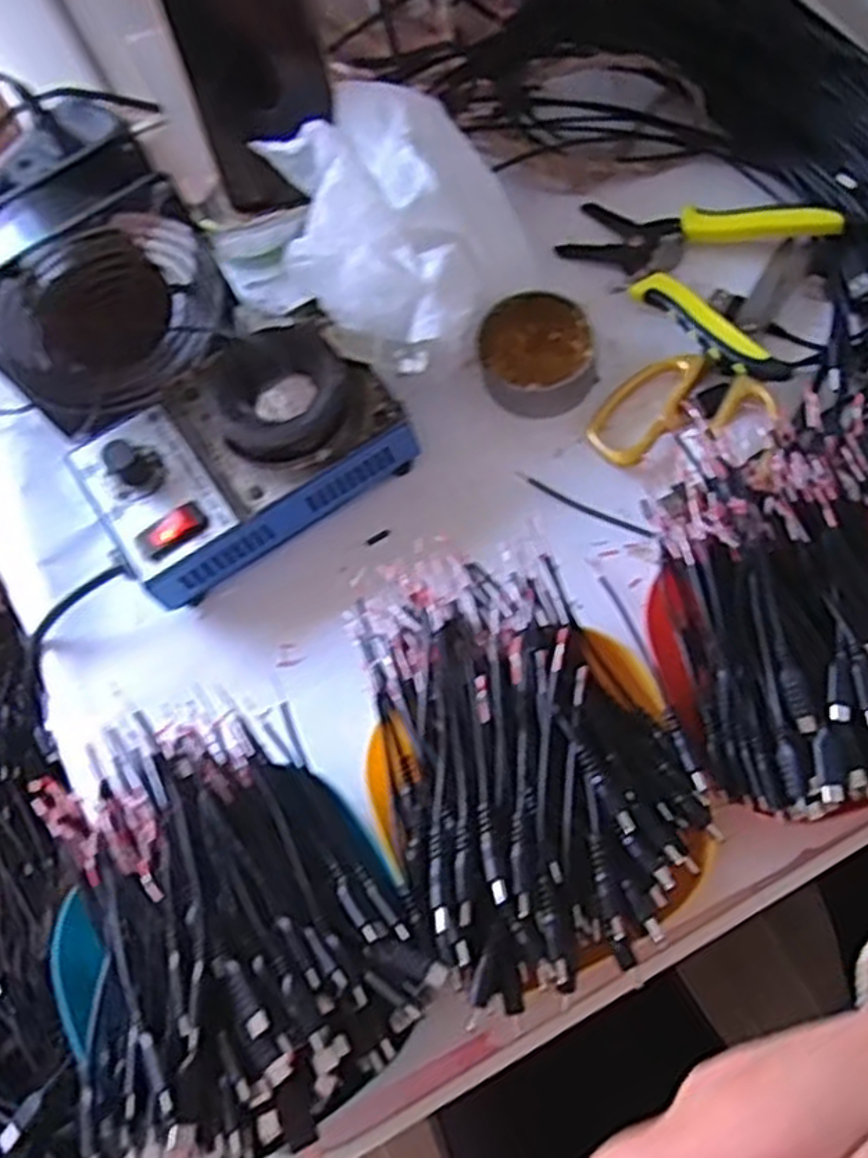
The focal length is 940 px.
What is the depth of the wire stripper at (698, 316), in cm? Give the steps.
Endpoints: (590, 219), (847, 219)
Actual span ≈ 14.1 cm
Apparent span = 847 − 590 = 257 px
Depth = focal length × actual span / apparent span = 940 × 14.1 / 257 = 51.6 cm
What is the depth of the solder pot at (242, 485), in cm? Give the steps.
Endpoints: (111, 540), (378, 375)
Actual span ≈ 15.7 cm
Apparent span = √((378 − 111)² + (540 − 375)²) = 314 px
Depth = focal length × actual span / apparent span = 940 × 15.7 / 314 = 47.0 cm
